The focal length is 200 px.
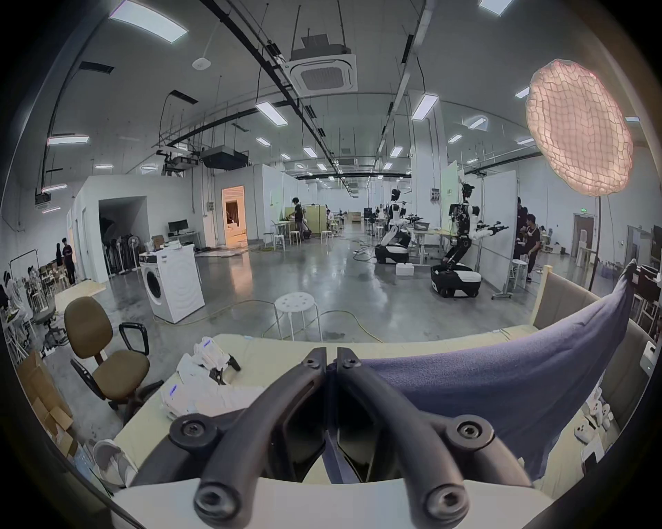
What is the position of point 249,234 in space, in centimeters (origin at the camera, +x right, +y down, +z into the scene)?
(-293.2, -109.1, 655.9)

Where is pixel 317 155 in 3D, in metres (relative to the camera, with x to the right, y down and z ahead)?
(-0.528, -4.154, 6.617)

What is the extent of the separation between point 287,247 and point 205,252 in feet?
9.358

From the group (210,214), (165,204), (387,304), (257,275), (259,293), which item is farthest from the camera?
(210,214)

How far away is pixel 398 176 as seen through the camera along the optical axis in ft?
19.993

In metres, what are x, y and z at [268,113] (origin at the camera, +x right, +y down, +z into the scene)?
(-1.331, -3.214, 3.179)

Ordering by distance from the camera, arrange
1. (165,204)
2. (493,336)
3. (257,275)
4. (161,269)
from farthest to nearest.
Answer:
(165,204) > (257,275) > (161,269) > (493,336)

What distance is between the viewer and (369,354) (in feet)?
2.703

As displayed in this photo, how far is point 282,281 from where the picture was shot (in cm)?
322.1

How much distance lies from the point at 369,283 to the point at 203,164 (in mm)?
6824

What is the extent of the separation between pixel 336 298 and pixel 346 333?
799 mm

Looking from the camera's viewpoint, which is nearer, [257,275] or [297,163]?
[257,275]

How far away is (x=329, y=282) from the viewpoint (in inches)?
124.08

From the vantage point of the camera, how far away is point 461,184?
2.149 m

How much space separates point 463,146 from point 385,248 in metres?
5.412

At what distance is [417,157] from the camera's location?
188.31 inches

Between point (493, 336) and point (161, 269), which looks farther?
point (161, 269)

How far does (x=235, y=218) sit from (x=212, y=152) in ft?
8.640

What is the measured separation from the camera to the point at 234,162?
5.501m

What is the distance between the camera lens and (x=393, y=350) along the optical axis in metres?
0.838

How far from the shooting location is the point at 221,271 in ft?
12.492

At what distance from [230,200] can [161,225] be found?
2.705m

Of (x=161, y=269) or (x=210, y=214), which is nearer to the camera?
(x=161, y=269)
